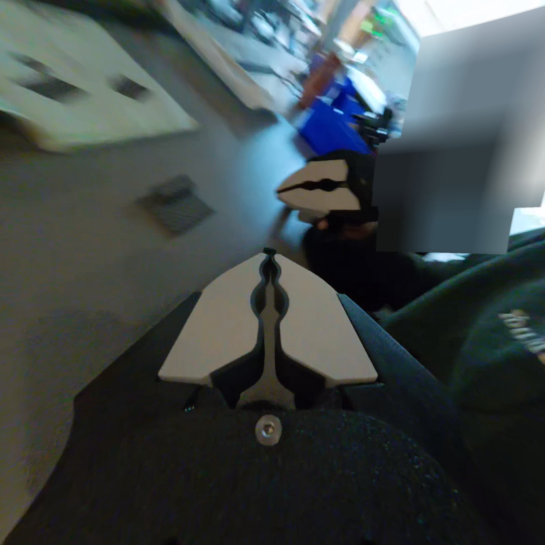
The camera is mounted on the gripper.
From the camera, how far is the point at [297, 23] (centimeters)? 377.8 cm.
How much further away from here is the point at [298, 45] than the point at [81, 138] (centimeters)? 371.0 cm.
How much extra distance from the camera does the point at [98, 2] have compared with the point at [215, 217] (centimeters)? 6.2 cm.
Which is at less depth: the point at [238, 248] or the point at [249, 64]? The point at [238, 248].
